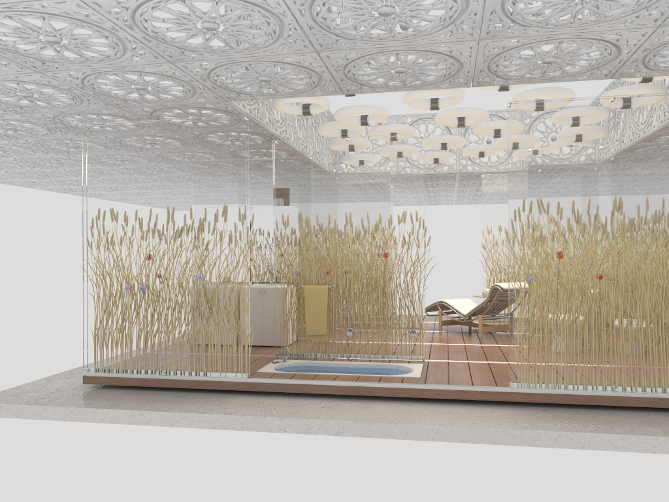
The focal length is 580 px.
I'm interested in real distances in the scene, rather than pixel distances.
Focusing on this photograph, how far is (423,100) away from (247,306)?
10.9 ft

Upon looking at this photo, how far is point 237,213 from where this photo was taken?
575cm

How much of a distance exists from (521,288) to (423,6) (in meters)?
2.69

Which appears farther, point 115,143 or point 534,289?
point 115,143

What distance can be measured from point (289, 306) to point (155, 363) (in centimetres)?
172

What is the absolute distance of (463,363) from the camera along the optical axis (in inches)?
254

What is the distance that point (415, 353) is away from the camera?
6654mm

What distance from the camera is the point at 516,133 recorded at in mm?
5249

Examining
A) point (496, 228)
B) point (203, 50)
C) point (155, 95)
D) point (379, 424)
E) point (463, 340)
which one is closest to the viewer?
point (203, 50)

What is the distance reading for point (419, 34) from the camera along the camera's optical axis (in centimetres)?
412

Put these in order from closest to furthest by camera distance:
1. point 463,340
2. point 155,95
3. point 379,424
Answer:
point 379,424, point 155,95, point 463,340

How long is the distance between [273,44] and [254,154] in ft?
15.8

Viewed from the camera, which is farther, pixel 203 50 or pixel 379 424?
pixel 379 424

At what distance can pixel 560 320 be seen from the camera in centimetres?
517

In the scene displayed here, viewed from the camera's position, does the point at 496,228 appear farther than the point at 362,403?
Yes

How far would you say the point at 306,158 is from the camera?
6.90 meters

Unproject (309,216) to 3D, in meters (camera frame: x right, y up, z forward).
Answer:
(-0.30, 0.42, 6.89)

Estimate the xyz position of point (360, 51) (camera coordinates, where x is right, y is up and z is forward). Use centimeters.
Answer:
(20, 154, 447)

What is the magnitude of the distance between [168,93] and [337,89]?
164 cm

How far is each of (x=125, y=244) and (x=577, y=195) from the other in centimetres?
442

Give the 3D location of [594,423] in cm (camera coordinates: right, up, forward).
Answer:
(212, -141, 473)

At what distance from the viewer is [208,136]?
5.81 metres

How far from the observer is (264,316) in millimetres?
7708
